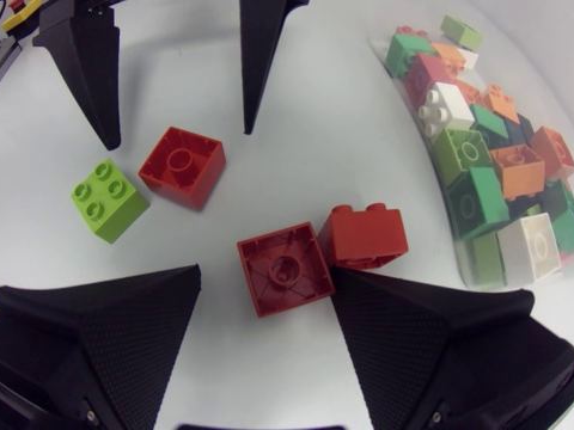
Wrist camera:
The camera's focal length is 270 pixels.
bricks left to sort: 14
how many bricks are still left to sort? there are 14 bricks left to sort.
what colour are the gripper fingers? black
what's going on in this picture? black robot grippers are reaching over a pale surface with a few loose toy bricks, next to a clear container full of more colourful bricks.
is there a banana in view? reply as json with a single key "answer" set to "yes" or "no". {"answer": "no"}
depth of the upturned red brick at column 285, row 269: 11.3 cm
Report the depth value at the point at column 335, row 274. 10.5 cm
